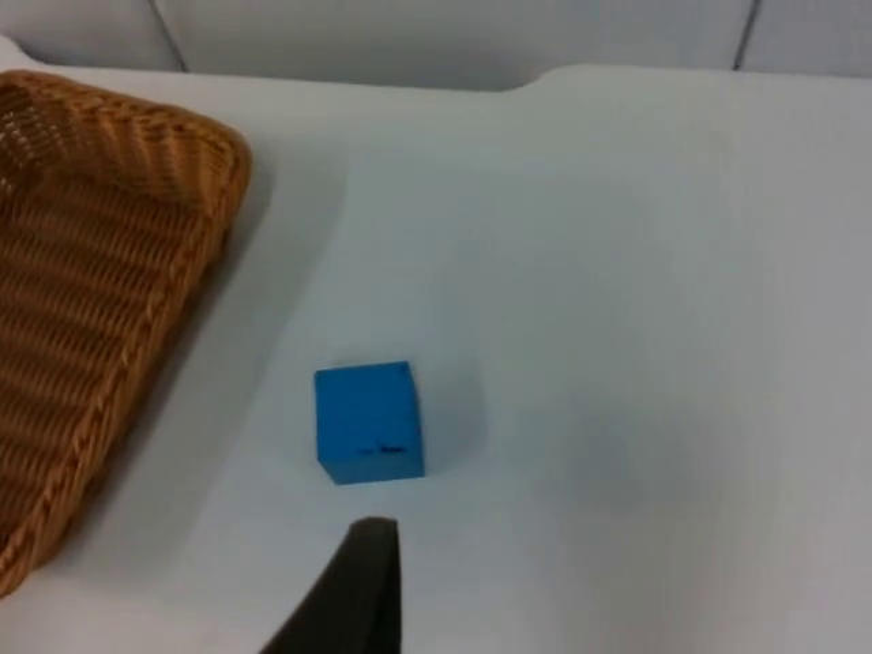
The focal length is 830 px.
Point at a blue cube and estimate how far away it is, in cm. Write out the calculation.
Position in the image: (368, 416)
Edges: (361, 367), (373, 479)
Size in pixels = √((373 − 361)² + (479 − 367)²) = 113 px
Real size ≈ 6.0 cm
Distance from the camera = focal length × real size / size in pixels = 830 × 6.0 / 113 = 44.1 cm
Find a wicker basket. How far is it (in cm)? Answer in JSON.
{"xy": [123, 190], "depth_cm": 53.7}
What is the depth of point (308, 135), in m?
0.56
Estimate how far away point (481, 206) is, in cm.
52.3
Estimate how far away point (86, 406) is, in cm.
47.3
